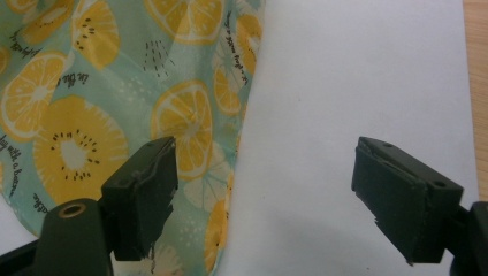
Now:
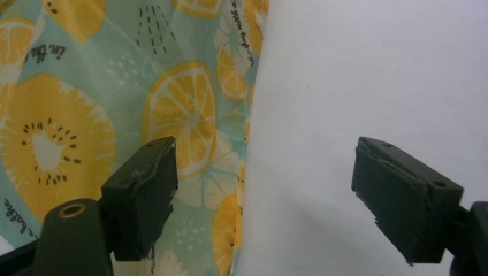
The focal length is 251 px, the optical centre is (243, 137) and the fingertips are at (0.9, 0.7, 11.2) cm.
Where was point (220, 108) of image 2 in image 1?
[216, 121]
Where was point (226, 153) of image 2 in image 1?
[219, 162]
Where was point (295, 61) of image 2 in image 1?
[286, 78]
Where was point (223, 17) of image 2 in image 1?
[219, 43]
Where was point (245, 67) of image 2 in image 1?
[239, 85]
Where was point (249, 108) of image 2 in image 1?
[241, 122]
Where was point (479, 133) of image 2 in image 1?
[457, 138]
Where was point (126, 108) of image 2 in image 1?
[135, 119]
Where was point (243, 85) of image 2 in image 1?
[236, 101]
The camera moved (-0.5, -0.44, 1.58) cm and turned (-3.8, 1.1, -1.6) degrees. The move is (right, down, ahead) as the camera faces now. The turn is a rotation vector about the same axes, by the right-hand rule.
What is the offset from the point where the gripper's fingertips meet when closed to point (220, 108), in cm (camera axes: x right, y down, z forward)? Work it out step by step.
In image 1: (216, 121)
Lens distortion: small
Corrected for the turn = (216, 121) rotated by (3.8, -1.1, 1.6) degrees = (212, 103)
Shift in x = 212 - 220 = -8 px, too small to triangulate
Depth by eye ≈ 12.9 cm
Right of the camera = (x - centre x) · depth / focal length = (220 - 243) · 12.9 / 251 = -1.2 cm
Down from the camera = (y - centre y) · depth / focal length = (108 - 137) · 12.9 / 251 = -1.5 cm
From the fingertips = (right, down, depth) - fingertips = (-1.2, -1.5, 12.9) - (0.9, 0.7, 11.2) = (-2.1, -2.2, 1.7) cm
Between the fingers? no
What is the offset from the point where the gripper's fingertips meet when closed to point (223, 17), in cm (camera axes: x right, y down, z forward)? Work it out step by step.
In image 1: (219, 43)
Lens distortion: small
Corrected for the turn = (219, 43) rotated by (3.8, -1.1, 1.6) degrees = (216, 23)
Shift in x = 216 - 223 = -7 px, too small to triangulate
Depth by eye ≈ 12.6 cm
Right of the camera = (x - centre x) · depth / focal length = (223 - 243) · 12.6 / 251 = -1.0 cm
Down from the camera = (y - centre y) · depth / focal length = (17 - 137) · 12.6 / 251 = -6.0 cm
From the fingertips = (right, down, depth) - fingertips = (-1.0, -6.0, 12.6) - (0.9, 0.7, 11.2) = (-1.9, -6.7, 1.4) cm
Between the fingers? no
